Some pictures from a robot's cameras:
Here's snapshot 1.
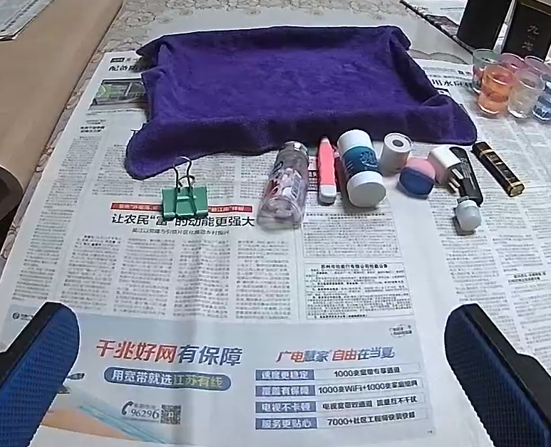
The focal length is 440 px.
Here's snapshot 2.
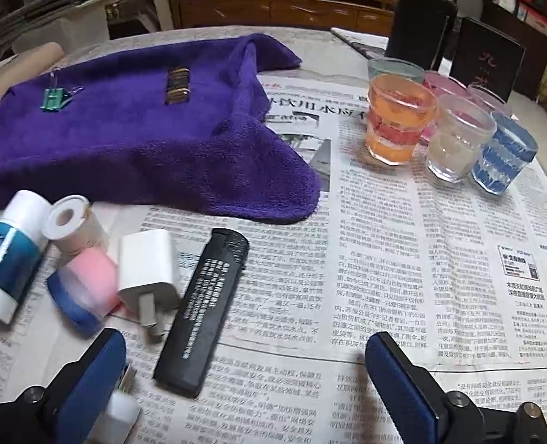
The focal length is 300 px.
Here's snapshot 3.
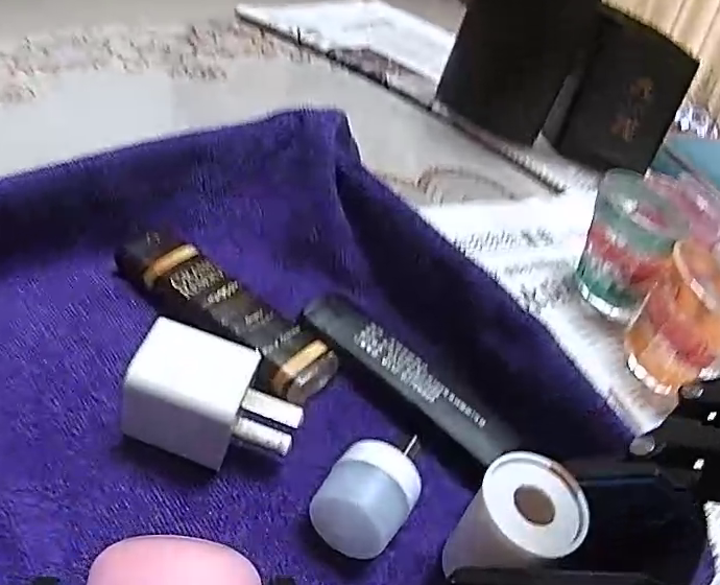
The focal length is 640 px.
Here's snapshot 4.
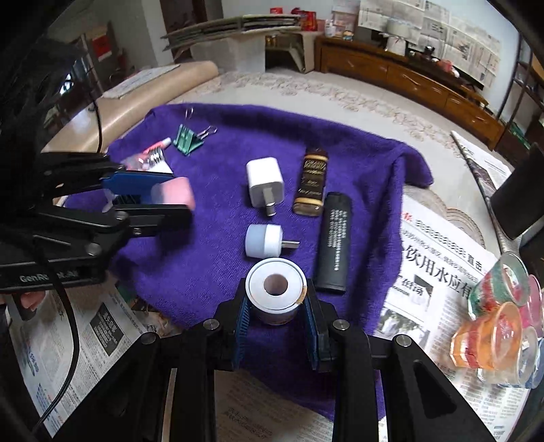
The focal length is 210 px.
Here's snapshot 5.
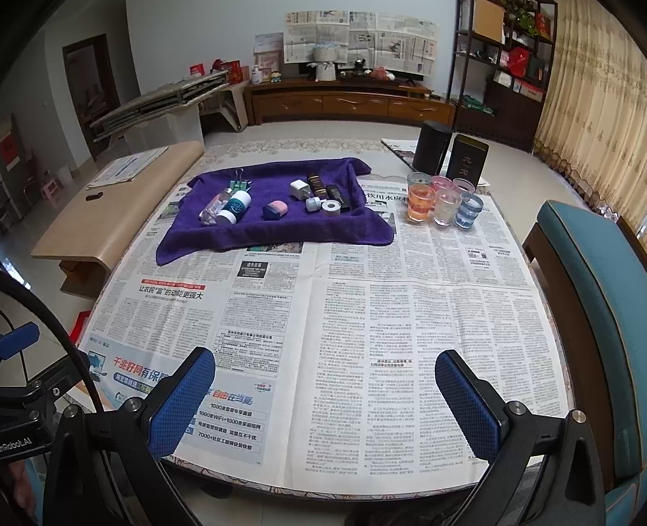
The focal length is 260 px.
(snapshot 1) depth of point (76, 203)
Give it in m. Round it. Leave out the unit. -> 0.40
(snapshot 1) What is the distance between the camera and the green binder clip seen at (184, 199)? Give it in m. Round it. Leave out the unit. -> 0.39
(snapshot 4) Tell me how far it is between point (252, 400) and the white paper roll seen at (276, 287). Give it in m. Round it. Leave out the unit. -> 0.08
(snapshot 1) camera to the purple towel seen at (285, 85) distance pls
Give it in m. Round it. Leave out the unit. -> 0.53
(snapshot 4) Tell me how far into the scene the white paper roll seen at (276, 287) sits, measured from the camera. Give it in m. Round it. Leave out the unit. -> 0.11
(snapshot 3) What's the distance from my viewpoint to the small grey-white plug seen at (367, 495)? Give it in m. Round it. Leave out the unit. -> 0.15
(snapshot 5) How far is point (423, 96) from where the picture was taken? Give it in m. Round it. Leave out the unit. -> 1.83
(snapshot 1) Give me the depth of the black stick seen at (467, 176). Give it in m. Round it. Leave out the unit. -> 0.43
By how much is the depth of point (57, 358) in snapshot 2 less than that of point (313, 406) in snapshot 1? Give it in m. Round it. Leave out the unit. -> 0.18
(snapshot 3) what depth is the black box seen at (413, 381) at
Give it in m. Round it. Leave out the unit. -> 0.19
